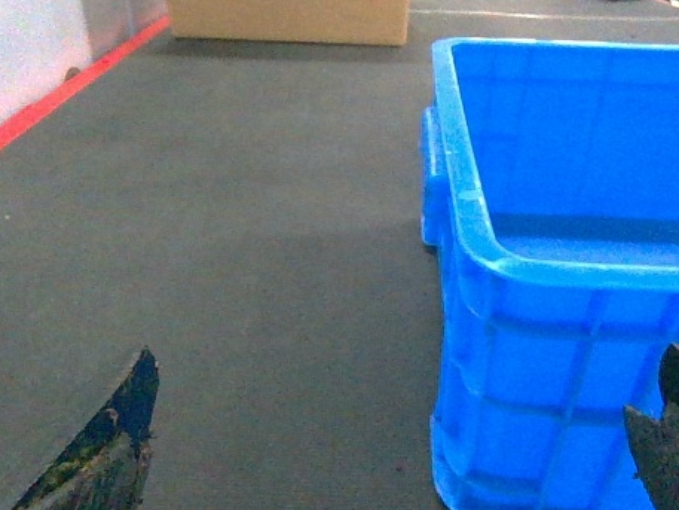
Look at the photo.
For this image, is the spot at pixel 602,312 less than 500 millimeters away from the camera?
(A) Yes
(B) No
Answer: (A)
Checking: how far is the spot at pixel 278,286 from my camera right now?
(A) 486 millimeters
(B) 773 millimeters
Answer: (A)
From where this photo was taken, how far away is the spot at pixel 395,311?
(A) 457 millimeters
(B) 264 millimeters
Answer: (A)
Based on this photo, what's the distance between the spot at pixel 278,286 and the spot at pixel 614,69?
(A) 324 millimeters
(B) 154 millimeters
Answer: (A)
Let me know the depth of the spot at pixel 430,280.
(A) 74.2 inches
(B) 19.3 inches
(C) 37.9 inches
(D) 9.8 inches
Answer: (B)
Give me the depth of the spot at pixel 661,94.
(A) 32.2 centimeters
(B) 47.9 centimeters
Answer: (B)
